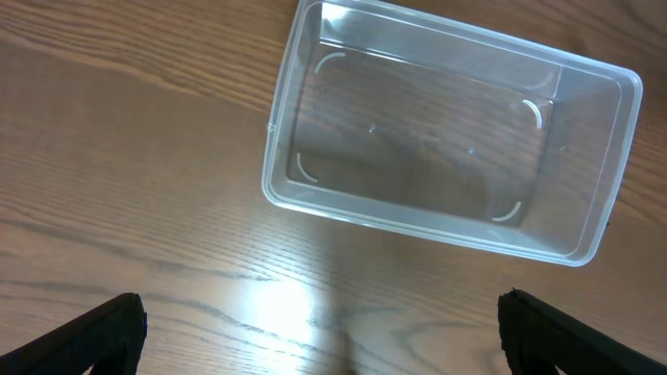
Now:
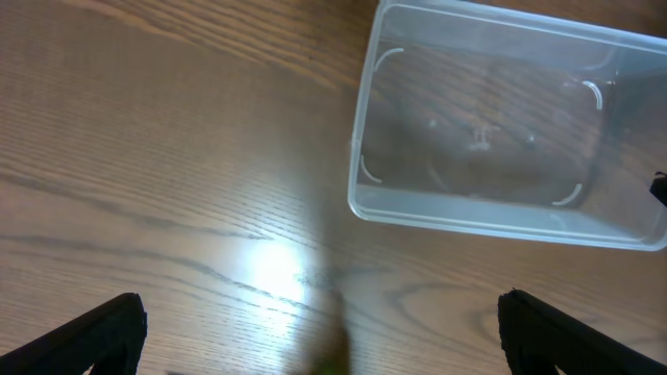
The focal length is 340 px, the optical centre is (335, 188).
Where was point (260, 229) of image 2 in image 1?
[267, 271]
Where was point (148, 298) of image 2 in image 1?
[156, 342]
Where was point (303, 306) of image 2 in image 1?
[311, 348]
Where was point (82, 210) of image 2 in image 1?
[97, 256]
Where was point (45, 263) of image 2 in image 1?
[58, 308]
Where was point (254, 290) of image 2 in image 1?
[262, 332]
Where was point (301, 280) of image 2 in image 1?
[309, 321]
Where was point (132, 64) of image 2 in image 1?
[149, 117]
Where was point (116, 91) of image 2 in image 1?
[133, 142]
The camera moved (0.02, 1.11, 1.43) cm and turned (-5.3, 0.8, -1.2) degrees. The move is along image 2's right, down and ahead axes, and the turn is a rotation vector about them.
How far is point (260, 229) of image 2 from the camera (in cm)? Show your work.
In image 1: (267, 271)
Lens distortion: small
With the camera's turn undone = (267, 271) rotated by (5.3, -0.8, 1.2) degrees = (262, 237)
Shift in y = 237 - 229 = 8 px, too small to triangulate
Depth by eye ≈ 38.9 cm
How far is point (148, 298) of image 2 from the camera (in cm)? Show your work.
In image 1: (156, 342)
Lens distortion: small
With the camera's turn undone = (156, 342) rotated by (5.3, -0.8, 1.2) degrees = (154, 303)
Shift in x = 154 - 148 = 6 px, too small to triangulate
Depth by eye ≈ 39.2 cm
